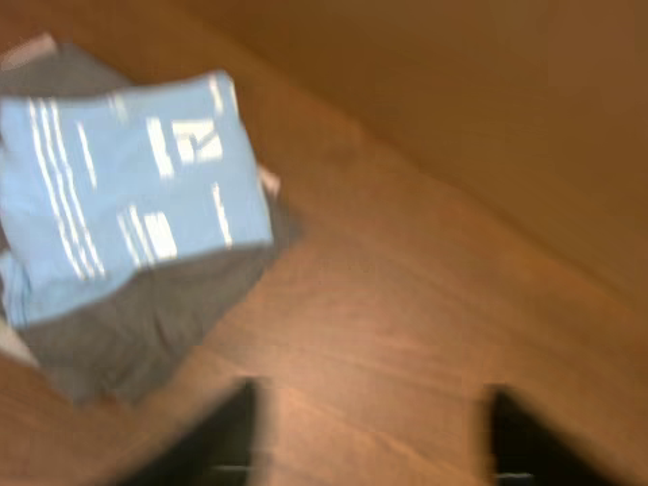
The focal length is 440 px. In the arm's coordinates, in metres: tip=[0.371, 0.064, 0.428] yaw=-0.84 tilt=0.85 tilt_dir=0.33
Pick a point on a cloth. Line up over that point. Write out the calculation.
Cloth: at (119, 203)
Going straight down, the gripper lands at: (210, 385)
Offset right in the picture ≈ -0.105 m
Offset up in the picture ≈ 0.159 m
Picture right, in the arm's axes = (cos(yaw), sin(yaw)) = (cos(-0.84), sin(-0.84)) = (0.667, -0.745)
Picture up, in the arm's axes = (-sin(yaw), cos(yaw)) = (0.745, 0.667)
Move = offset right × picture right + offset up × picture up = -0.105 × (0.667, -0.745) + 0.159 × (0.745, 0.667) = (0.048, 0.184) m
New position = tip + move = (0.371, 0.064) + (0.048, 0.184) = (0.419, 0.248) m
Distance to move = √(0.048² + 0.184²) = 0.190 m
Already lined up (within 0.02 m)? 0.190 ≥ 0.02, so no
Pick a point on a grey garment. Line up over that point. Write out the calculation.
Grey garment: at (110, 350)
Going straight down, the gripper lands at: (210, 385)
Offset right in the picture ≈ -0.094 m
Offset up in the picture ≈ 0.029 m
Picture right, in the arm's axes = (cos(yaw), sin(yaw)) = (cos(-0.84), sin(-0.84)) = (0.667, -0.745)
Picture up, in the arm's axes = (-sin(yaw), cos(yaw)) = (0.745, 0.667)
Move = offset right × picture right + offset up × picture up = -0.094 × (0.667, -0.745) + 0.029 × (0.745, 0.667) = (-0.041, 0.089) m
New position = tip + move = (0.371, 0.064) + (-0.041, 0.089) = (0.330, 0.153) m
Distance to move = √((-0.041)² + 0.089²) = 0.098 m
Already lined up (within 0.02 m)? 0.098 ≥ 0.02, so no
